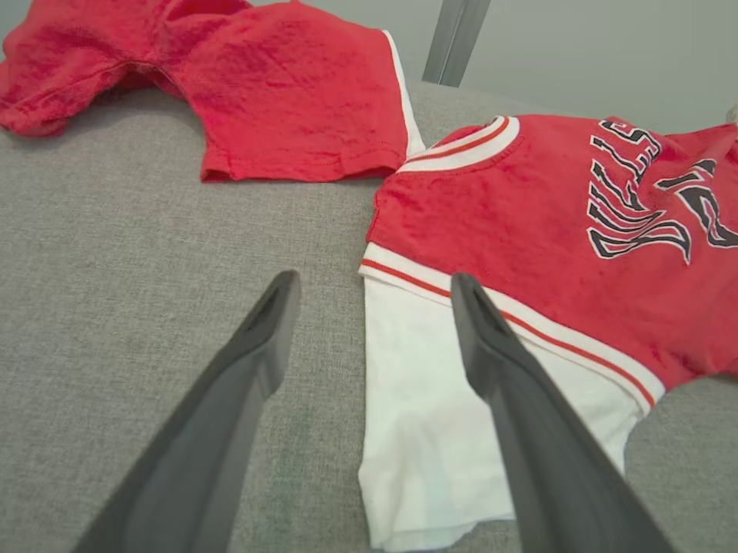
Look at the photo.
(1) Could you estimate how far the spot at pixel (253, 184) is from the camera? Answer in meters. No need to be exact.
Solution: 0.23 m
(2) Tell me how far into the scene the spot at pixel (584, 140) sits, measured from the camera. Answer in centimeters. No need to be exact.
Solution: 27 cm
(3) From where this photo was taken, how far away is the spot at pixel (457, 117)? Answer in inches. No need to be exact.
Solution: 13 in
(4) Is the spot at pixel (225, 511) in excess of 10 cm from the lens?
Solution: No
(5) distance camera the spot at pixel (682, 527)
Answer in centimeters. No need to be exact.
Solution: 17 cm
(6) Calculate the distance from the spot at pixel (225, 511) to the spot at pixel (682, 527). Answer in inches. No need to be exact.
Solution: 8 in
